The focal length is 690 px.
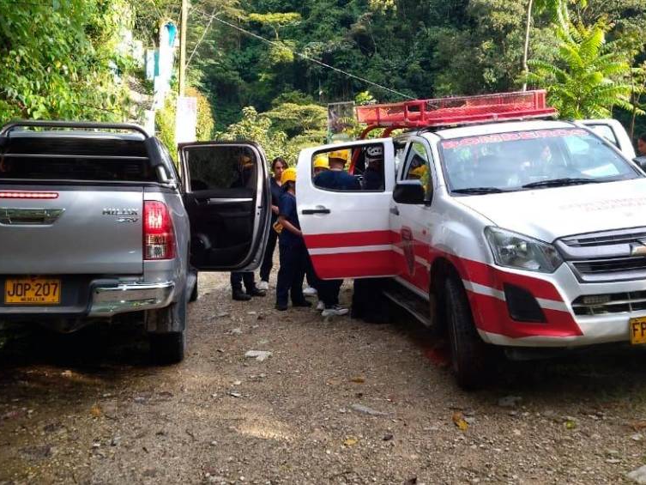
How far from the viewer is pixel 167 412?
4.48 meters

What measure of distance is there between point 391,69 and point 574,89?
31678 mm

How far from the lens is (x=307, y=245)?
653cm

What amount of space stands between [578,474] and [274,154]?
3138 centimetres

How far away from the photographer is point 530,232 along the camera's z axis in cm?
407

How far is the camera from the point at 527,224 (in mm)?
4145

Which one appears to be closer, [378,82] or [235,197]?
[235,197]

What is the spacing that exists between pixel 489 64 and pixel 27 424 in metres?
31.7

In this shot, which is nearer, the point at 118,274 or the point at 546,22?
the point at 118,274

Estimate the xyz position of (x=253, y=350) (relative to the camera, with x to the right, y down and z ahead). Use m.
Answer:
(-0.62, 0.96, 6.14)

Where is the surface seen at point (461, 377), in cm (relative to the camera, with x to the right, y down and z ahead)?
(92, 89, 456)

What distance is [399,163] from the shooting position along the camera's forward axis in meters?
6.55

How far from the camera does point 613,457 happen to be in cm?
357

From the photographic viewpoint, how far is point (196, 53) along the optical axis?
50.0 metres

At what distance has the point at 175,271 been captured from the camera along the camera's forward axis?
4620mm

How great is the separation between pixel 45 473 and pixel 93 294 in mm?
1157

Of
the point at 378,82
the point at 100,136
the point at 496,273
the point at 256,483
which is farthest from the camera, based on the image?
the point at 378,82

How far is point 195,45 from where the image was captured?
160 ft

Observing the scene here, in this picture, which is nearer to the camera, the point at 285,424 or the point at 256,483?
the point at 256,483

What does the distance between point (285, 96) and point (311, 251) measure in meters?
44.2

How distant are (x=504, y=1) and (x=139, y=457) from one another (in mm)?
31111

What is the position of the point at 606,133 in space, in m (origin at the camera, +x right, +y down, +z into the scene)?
(2.83, -1.08, 6.85)

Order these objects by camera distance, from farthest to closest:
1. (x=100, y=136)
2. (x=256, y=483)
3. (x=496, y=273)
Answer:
(x=100, y=136) > (x=496, y=273) > (x=256, y=483)
